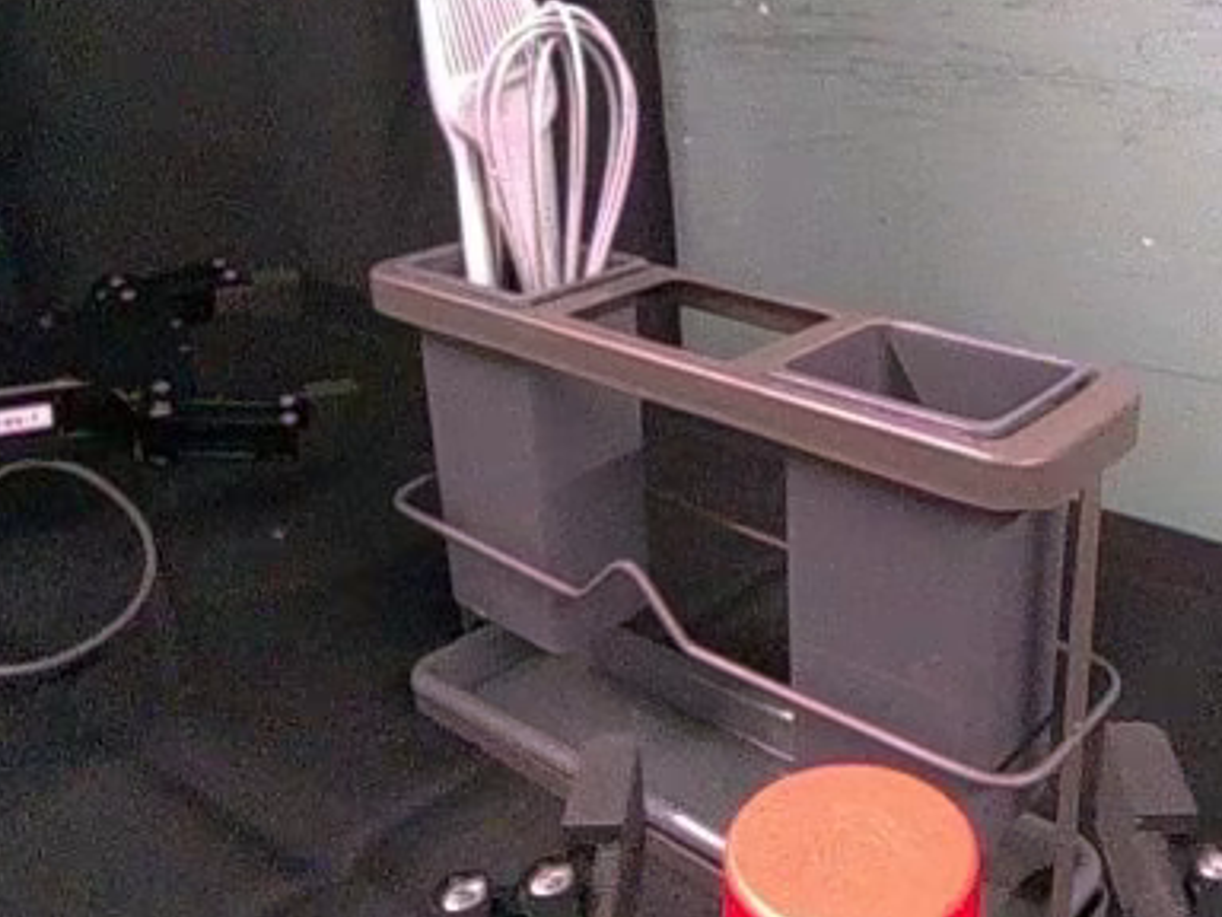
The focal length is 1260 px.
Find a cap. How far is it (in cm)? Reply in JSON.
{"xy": [854, 883], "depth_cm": 13.5}
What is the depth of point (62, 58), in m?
0.80
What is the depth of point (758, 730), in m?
0.40
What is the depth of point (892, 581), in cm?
29.5
